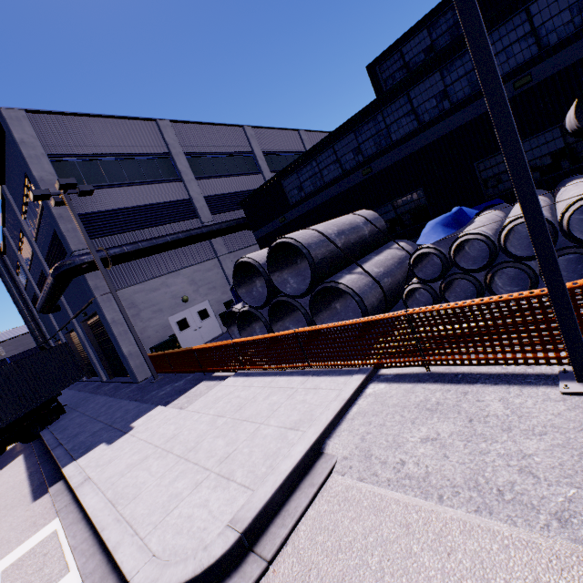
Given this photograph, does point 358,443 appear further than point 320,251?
No

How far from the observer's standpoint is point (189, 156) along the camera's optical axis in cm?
2116

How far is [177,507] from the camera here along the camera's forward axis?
4.56 meters

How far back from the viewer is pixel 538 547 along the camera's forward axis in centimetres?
254

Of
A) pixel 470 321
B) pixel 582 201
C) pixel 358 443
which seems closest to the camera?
pixel 358 443

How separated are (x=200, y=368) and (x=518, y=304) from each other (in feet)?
35.5

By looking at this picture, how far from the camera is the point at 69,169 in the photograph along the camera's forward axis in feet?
52.0

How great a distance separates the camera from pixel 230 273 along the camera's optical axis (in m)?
21.2

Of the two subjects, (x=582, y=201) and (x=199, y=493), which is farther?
(x=582, y=201)

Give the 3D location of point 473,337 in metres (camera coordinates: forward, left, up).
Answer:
(4.86, -3.03, -0.77)

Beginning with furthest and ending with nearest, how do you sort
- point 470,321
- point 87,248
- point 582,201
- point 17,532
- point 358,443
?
point 87,248 → point 17,532 → point 582,201 → point 470,321 → point 358,443

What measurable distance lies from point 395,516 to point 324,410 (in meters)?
2.24

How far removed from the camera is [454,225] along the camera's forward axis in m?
8.31

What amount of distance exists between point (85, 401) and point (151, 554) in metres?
16.1

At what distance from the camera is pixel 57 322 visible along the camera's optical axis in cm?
2588

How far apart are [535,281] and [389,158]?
8.60 meters

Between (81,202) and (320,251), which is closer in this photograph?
(320,251)

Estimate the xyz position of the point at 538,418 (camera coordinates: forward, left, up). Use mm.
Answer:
(3621, -3072, -1579)

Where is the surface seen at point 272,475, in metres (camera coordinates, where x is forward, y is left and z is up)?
(4.33, 0.28, -2.74)

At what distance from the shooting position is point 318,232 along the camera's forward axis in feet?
31.3

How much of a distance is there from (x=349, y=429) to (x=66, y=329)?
88.9 feet

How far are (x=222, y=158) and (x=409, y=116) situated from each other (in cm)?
1572

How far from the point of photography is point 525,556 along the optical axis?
8.27 feet
